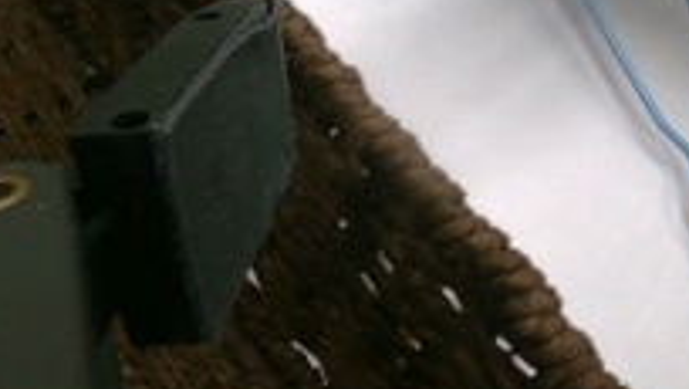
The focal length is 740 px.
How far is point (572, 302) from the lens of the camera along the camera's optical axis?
0.251 meters

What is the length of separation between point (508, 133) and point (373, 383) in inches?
5.18

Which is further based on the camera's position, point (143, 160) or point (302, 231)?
point (302, 231)

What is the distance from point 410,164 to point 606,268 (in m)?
0.164

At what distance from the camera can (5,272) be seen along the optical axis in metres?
0.068

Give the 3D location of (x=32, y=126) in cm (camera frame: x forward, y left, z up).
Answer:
(24.1, 9.2, 2.1)

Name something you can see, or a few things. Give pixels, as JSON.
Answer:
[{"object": "hanger", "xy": [616, 42]}]

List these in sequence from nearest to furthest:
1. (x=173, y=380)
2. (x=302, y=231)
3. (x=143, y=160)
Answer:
(x=143, y=160) < (x=302, y=231) < (x=173, y=380)

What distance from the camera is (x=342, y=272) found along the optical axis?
163 millimetres

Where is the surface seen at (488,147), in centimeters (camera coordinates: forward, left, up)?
(27.4, -5.5, 1.8)

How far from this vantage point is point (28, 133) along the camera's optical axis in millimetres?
239

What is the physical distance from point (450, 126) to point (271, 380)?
112 mm

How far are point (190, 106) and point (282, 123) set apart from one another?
0.097 feet

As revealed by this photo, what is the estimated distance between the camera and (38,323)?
0.204ft

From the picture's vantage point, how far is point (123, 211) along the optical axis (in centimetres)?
8.0

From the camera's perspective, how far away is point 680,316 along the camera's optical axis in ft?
0.839

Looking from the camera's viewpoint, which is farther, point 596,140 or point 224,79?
point 596,140

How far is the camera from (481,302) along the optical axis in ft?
0.397
